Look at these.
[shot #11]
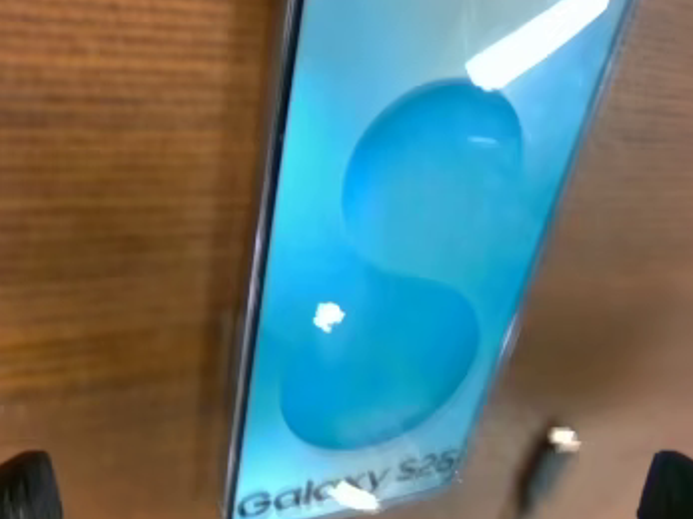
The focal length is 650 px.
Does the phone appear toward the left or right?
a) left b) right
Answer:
b)
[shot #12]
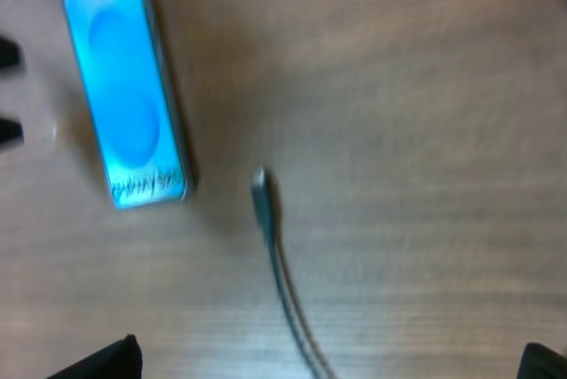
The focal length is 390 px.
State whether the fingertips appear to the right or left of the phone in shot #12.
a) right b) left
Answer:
a)
